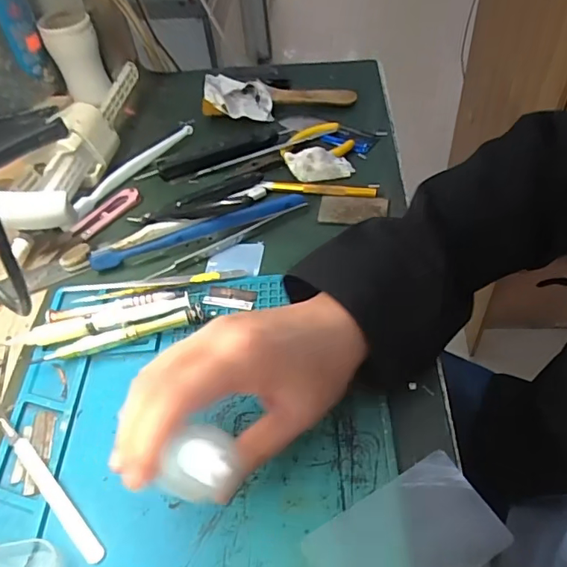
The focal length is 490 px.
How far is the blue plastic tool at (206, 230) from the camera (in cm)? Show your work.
Edge pixels: (90, 265), (306, 199)
Real size across the view ≈ 19.4 cm
Size in pixels = √((306 − 90)² + (265 − 199)²) = 226 px
Distance from the camera = focal length × real size / size in pixels = 490 × 19.4 / 226 = 42.1 cm
